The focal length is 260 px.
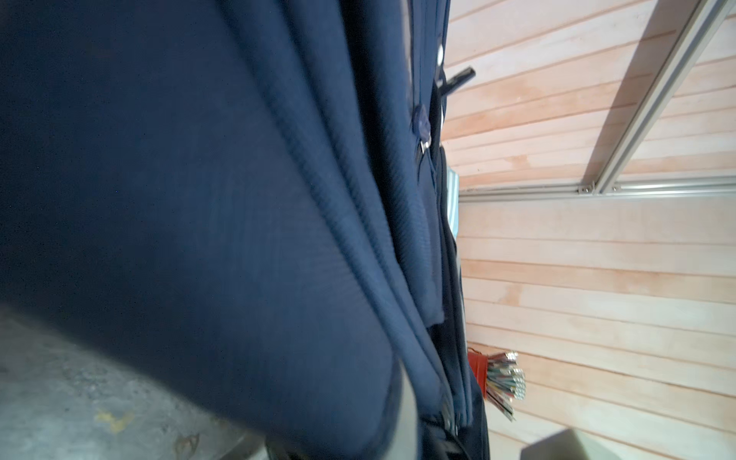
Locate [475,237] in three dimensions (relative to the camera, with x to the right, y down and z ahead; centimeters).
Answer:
(38.6, 0.4, 86.9)

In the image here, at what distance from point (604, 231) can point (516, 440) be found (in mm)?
583

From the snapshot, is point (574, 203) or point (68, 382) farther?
point (574, 203)

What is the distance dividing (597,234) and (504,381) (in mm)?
487

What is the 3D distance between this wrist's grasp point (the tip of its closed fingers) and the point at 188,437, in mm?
118

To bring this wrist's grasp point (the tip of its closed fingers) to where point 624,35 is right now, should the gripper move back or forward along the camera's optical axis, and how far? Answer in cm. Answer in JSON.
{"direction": "forward", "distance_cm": 31.3}

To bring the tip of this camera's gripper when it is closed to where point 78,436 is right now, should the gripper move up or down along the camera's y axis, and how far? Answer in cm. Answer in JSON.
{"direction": "down", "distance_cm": 2.6}

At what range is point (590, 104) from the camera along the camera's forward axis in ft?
1.721

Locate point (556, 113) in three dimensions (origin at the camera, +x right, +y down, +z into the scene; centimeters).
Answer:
(42.4, -24.9, 55.8)

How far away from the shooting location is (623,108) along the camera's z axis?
1.704 feet

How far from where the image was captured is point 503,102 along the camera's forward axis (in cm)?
55.2

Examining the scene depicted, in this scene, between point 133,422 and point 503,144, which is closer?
point 133,422

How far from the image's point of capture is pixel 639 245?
2.217 feet

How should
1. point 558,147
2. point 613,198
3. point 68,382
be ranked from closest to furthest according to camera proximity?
1. point 68,382
2. point 558,147
3. point 613,198

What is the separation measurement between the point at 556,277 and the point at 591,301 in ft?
0.301

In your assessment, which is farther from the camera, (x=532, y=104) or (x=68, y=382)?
(x=532, y=104)

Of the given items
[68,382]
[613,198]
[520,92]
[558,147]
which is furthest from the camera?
[613,198]

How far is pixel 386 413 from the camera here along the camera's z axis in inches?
2.89

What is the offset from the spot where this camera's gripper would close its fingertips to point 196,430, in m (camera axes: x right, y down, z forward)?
(-0.092, 0.052, 0.052)

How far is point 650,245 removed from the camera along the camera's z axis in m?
0.666

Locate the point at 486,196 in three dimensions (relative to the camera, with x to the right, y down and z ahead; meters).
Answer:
(0.421, -0.124, 0.865)

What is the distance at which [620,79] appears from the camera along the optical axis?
0.468 metres

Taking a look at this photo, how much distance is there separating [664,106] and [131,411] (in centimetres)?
77.5

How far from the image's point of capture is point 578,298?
0.704 metres

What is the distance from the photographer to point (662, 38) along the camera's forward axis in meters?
0.402

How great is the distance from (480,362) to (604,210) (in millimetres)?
555

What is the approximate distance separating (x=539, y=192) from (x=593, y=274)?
0.844 ft
